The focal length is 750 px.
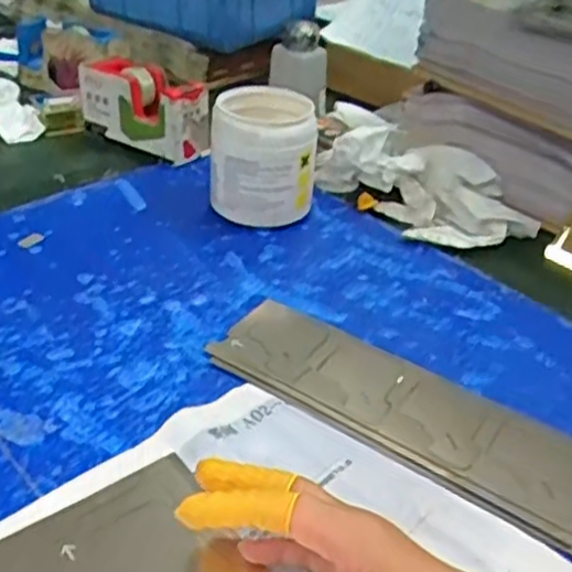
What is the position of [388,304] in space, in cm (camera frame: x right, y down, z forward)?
(8.3, 1.5, 60.6)

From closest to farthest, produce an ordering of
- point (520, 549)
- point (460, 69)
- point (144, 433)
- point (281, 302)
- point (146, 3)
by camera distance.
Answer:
point (520, 549) → point (144, 433) → point (281, 302) → point (460, 69) → point (146, 3)

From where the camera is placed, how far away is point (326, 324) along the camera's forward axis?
0.57m

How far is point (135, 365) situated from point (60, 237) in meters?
0.18

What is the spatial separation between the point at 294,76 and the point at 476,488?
51.9cm

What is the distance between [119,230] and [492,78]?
37.0 centimetres

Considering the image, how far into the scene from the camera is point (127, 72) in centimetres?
75.6

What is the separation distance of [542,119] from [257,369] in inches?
14.33

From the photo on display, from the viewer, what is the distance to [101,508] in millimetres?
426

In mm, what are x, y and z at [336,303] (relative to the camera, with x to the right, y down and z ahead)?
(41, 14, 606)

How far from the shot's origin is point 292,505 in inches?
13.75

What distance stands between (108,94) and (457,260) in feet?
1.30

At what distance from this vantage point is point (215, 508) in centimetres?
35.9

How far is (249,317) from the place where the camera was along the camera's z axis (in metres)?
0.56

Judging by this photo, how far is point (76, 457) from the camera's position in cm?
45.7

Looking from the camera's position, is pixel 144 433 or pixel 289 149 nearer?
pixel 144 433

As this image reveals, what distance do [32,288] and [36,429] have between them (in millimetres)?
149

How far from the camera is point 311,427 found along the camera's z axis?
48.5 centimetres

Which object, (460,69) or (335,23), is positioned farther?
(335,23)

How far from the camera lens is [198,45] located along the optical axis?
0.91 m

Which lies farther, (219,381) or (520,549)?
(219,381)

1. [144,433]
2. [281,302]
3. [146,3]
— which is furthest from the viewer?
[146,3]

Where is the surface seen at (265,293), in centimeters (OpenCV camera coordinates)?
(-1.7, 0.6, 60.8)
